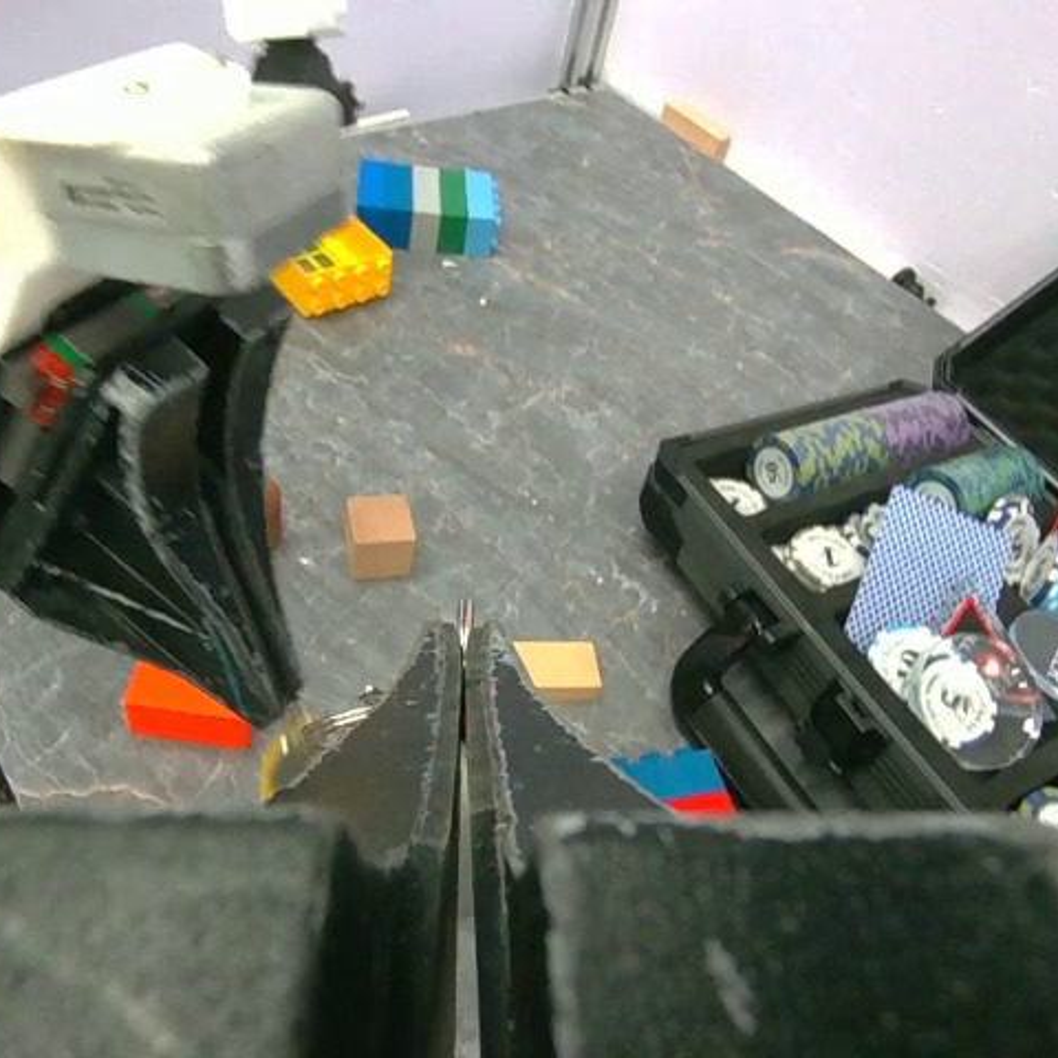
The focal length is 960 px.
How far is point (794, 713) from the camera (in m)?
0.43
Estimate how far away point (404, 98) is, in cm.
86.6
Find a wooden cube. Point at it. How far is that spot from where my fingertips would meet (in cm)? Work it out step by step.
Where the fingertips would meet: at (465, 639), depth ≈ 15.0 cm
Wooden cube: at (380, 523), depth ≈ 46.1 cm
Forward = object depth − fingertip depth = 46.1 − 15.0 = 31.1 cm
Right of the fingertips ≈ -4.5 cm
Down from the fingertips ≈ -2.1 cm
Total distance = √(forward² + right² + down²) = √(31.1² + (-4.5)² + (-2.1)²) = 31.5 cm
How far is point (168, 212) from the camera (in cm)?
14.9
